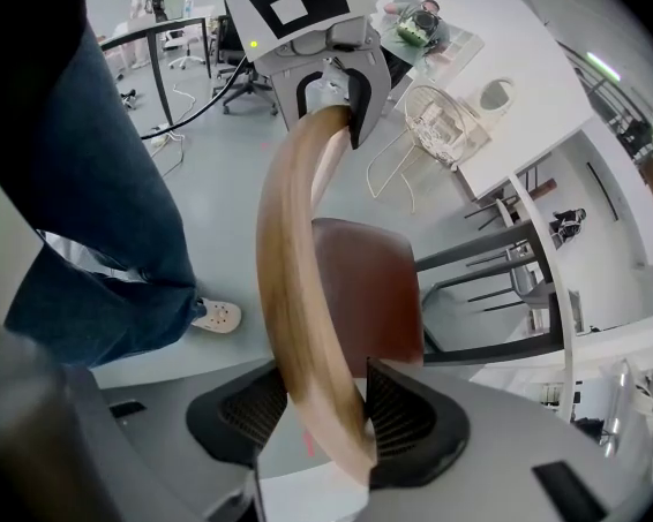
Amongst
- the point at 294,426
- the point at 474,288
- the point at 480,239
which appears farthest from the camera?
the point at 474,288

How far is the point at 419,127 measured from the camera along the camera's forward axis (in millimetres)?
902

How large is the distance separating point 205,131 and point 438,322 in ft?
6.529

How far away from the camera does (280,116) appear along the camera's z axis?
3.809 feet

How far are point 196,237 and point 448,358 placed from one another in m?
1.133

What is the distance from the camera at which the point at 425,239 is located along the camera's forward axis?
1.204 meters

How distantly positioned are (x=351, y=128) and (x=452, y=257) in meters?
0.593

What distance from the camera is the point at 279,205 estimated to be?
9.5 centimetres

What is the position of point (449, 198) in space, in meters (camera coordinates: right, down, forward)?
(1.344, -0.704, 1.634)

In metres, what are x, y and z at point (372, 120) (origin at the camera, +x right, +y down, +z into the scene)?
(0.048, -0.151, 0.156)

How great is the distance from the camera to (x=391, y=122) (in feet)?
6.237

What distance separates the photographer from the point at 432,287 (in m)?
1.026

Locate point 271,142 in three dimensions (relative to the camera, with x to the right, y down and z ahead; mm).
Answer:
(-368, -806, 1031)

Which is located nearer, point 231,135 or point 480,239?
point 480,239

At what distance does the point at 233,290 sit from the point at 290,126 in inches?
27.72

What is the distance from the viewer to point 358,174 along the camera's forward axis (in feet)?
3.908

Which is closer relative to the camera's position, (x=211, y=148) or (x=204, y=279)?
(x=204, y=279)

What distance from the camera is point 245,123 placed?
3.329 feet

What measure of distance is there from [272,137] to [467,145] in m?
2.451

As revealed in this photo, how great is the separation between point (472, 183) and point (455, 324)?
2.051 meters

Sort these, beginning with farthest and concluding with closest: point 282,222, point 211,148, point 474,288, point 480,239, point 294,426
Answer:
point 474,288 > point 211,148 > point 294,426 > point 480,239 > point 282,222

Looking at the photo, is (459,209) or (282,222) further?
(459,209)

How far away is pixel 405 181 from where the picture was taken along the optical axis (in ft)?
4.563
